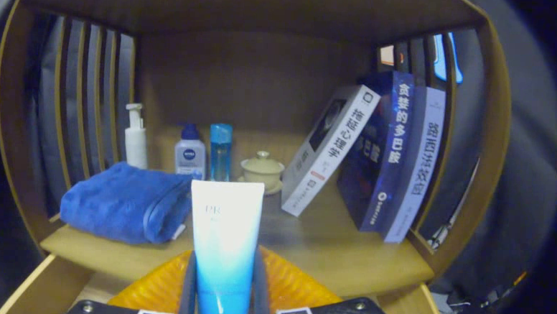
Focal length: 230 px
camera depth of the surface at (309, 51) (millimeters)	454
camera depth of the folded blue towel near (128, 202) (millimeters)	230
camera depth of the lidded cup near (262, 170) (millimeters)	409
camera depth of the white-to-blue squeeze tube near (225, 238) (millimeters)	118
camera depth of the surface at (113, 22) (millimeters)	274
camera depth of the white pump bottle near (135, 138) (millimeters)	368
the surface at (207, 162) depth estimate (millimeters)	461
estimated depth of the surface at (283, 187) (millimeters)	437
